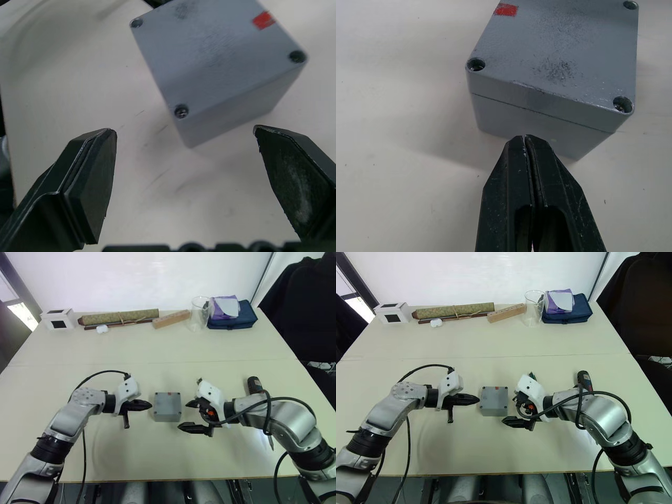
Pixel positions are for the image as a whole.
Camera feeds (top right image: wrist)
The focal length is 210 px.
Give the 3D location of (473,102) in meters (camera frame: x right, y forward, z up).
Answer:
(-0.016, 0.111, 0.012)

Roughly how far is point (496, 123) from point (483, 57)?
42 mm

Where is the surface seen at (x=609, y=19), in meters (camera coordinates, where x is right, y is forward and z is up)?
(0.058, 0.110, 0.057)

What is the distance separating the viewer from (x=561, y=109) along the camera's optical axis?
0.301 ft

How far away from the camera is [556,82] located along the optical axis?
0.285ft

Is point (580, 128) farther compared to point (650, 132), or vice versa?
point (650, 132)

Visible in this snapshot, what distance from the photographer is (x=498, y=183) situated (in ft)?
0.213

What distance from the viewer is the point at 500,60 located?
0.091 metres

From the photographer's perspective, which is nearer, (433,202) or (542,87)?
(542,87)

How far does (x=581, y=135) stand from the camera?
103 millimetres

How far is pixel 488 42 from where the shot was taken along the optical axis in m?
0.097

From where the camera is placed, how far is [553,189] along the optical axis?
0.196 feet

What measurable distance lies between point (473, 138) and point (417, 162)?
3.9 centimetres

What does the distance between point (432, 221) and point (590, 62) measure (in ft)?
0.386

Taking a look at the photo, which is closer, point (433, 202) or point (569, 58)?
point (569, 58)

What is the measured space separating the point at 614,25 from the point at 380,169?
0.533ft

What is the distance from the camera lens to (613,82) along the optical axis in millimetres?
88

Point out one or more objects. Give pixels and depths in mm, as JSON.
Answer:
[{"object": "lid", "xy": [562, 47], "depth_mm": 98}]
